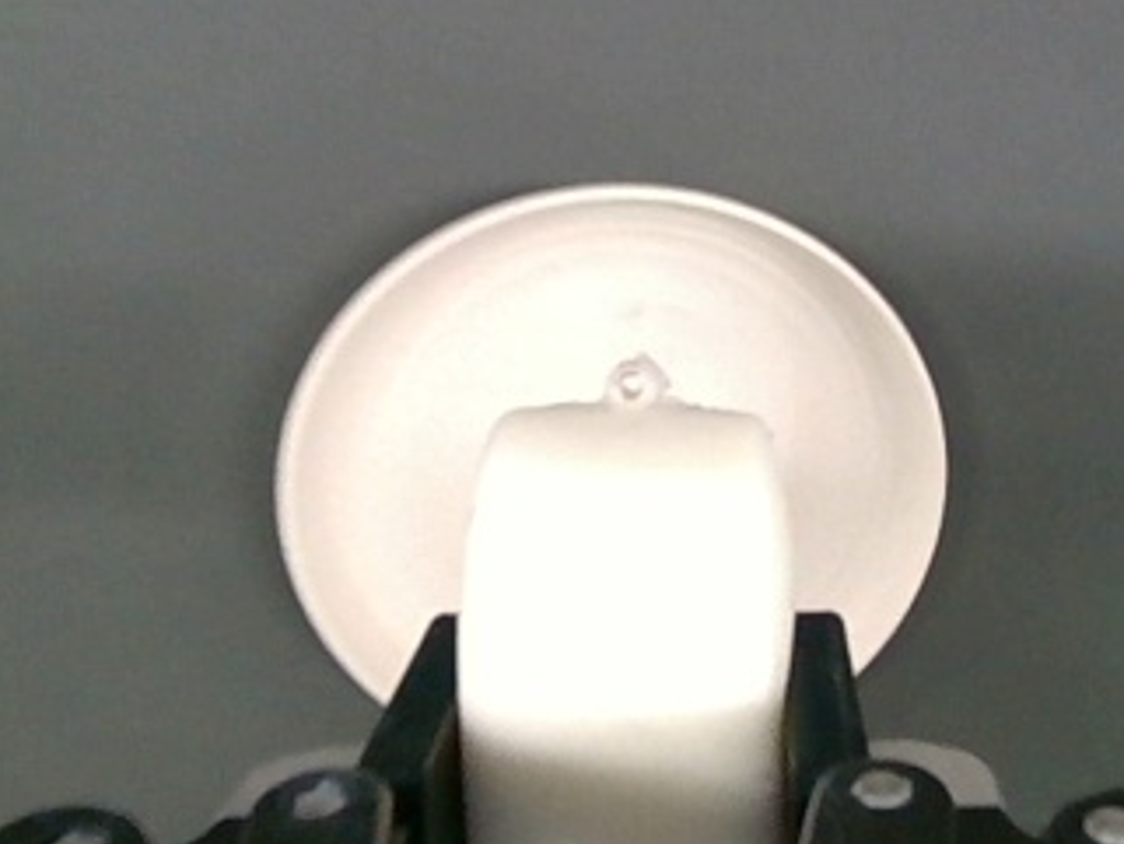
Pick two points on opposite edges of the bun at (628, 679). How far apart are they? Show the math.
True span ~ 3.3 cm
Edge pixels: (456, 679), (786, 679)
Span in pixels = 786 - 456 = 330 px
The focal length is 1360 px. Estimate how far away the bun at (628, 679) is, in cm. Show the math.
Depth = focal length * true span / span in pixels = 1360 * 3.3 / 330 = 13.6 cm
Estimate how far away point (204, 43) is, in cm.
37.8
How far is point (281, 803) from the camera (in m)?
0.118
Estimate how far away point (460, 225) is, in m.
0.383
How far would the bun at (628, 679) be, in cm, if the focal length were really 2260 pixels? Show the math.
Depth = focal length * true span / span in pixels = 2260 * 3.3 / 330 = 22.6 cm
